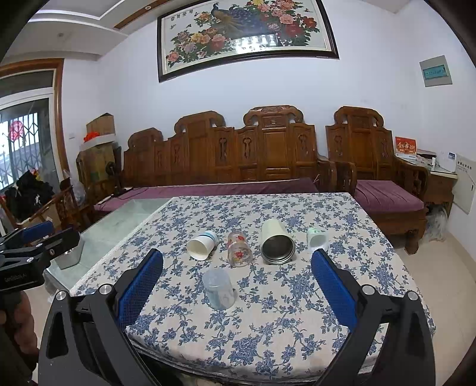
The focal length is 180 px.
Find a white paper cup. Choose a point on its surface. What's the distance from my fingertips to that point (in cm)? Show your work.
Where the fingertips would meet: pixel (238, 250), depth ≈ 12.9 cm
White paper cup: pixel (200, 246), depth ≈ 49.5 cm
Ahead = object depth − fingertip depth = 49.5 − 12.9 = 36.6 cm
Right of the fingertips ≈ -10.2 cm
Down from the fingertips ≈ 9.2 cm
Straight-line distance = √(ahead² + right² + down²) = √(36.6² + (-10.2)² + 9.2²) = 39.1 cm
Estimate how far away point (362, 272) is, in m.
0.36
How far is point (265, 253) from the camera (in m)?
0.47
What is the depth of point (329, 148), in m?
1.39
